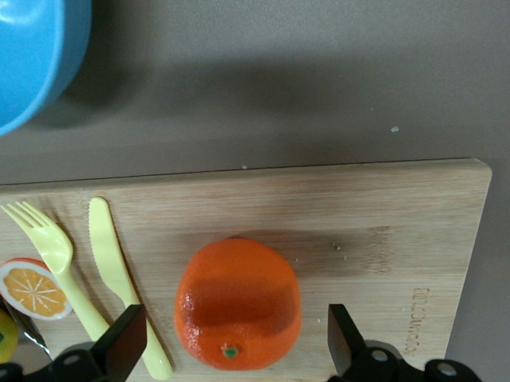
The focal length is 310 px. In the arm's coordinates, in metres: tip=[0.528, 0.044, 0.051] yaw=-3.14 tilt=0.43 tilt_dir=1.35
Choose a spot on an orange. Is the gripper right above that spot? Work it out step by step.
Orange: at (238, 302)
Spot straight below the gripper: (238, 310)
Gap right in the picture ≈ 0.002 m
Gap up in the picture ≈ 0.011 m
Picture right, in the arm's axes = (cos(yaw), sin(yaw)) = (cos(-3.14), sin(-3.14)) = (-1.000, -0.002)
Picture up, in the arm's axes = (-sin(yaw), cos(yaw)) = (0.002, -1.000)
Move = gap right × picture right + gap up × picture up = 0.002 × (-1.000, -0.002) + 0.011 × (0.002, -1.000) = (-0.002, -0.011) m
Goal = tip + move = (0.528, 0.044) + (-0.002, -0.011) = (0.526, 0.033) m
Distance to move = √((-0.002)² + (-0.011)²) = 0.011 m
Lined up (within 0.02 m)? 0.011 < 0.02, so yes
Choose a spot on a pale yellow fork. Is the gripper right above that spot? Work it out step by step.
Pale yellow fork: at (49, 247)
Spot straight below the gripper: (238, 310)
Gap right in the picture ≈ -0.131 m
Gap up in the picture ≈ 0.007 m
Picture right, in the arm's axes = (cos(yaw), sin(yaw)) = (cos(-3.14), sin(-3.14)) = (-1.000, -0.002)
Picture up, in the arm's axes = (-sin(yaw), cos(yaw)) = (0.002, -1.000)
Move = gap right × picture right + gap up × picture up = -0.131 × (-1.000, -0.002) + 0.007 × (0.002, -1.000) = (0.131, -0.007) m
Goal = tip + move = (0.528, 0.044) + (0.131, -0.007) = (0.659, 0.037) m
Distance to move = √(0.131² + (-0.007)²) = 0.131 m
Lined up (within 0.02 m)? 0.131 ≥ 0.02, so no
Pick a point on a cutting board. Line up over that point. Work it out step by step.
Cutting board: at (382, 231)
Spot straight below the gripper: (238, 310)
Gap right in the picture ≈ 0.082 m
Gap up in the picture ≈ 0.024 m
Picture right, in the arm's axes = (cos(yaw), sin(yaw)) = (cos(-3.14), sin(-3.14)) = (-1.000, -0.002)
Picture up, in the arm's axes = (-sin(yaw), cos(yaw)) = (0.002, -1.000)
Move = gap right × picture right + gap up × picture up = 0.082 × (-1.000, -0.002) + 0.024 × (0.002, -1.000) = (-0.082, -0.024) m
Goal = tip + move = (0.528, 0.044) + (-0.082, -0.024) = (0.446, 0.020) m
Distance to move = √((-0.082)² + (-0.024)²) = 0.085 m
Lined up already (within 0.02 m)? 0.085 ≥ 0.02, so no
